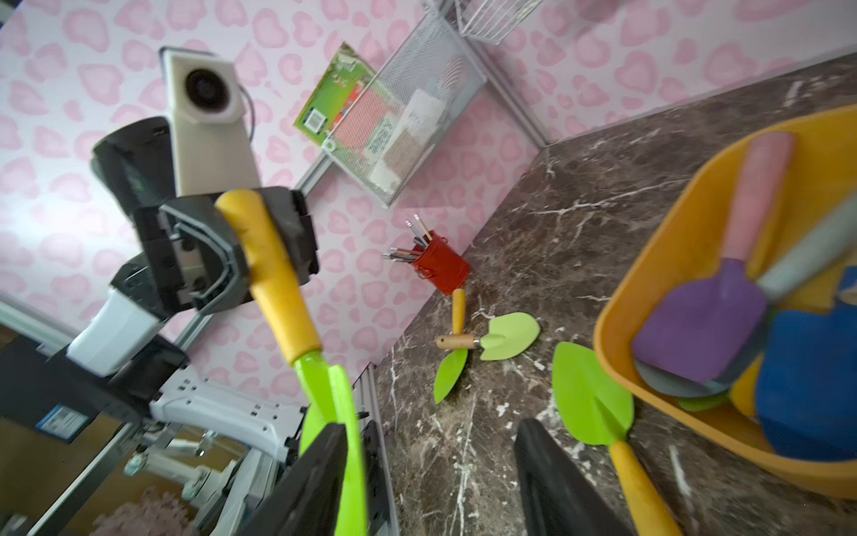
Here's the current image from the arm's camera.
Q: Left/right offset of the purple shovel near (700, 324) with respect to the end effector? Reply in plain English.
A: The lateral move that lines the hand up with the purple shovel near (700, 324) is 21.7 centimeters right.
